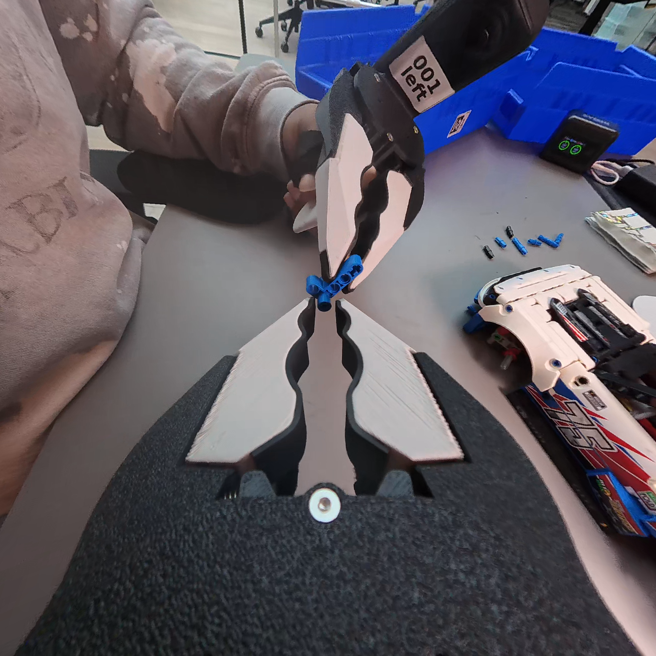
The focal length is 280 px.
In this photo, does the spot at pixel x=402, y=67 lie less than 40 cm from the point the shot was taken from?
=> Yes.
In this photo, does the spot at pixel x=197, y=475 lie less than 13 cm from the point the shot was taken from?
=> Yes.
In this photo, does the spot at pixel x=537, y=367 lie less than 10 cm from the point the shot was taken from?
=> No.
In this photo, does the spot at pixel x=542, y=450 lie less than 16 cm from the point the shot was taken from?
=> No.
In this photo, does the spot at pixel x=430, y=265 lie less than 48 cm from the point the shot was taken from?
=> Yes.
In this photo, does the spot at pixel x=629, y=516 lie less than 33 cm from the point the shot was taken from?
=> Yes.
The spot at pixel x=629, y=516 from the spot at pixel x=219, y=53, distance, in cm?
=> Measured point to point, the spot at pixel x=629, y=516 and the spot at pixel x=219, y=53 are 333.2 cm apart.
